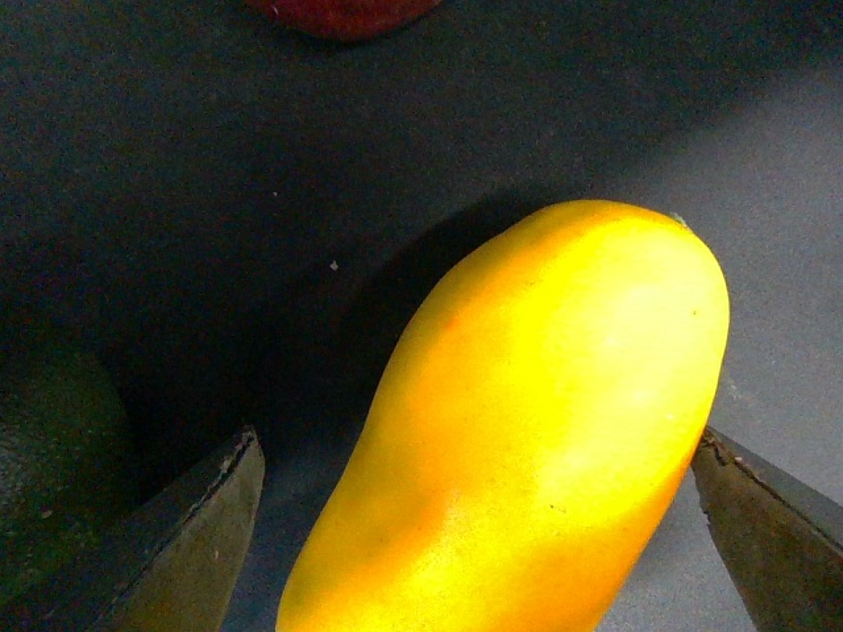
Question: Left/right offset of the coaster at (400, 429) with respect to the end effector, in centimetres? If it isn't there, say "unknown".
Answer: unknown

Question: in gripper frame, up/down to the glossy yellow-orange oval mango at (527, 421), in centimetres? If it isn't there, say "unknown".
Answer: 1.3 cm up

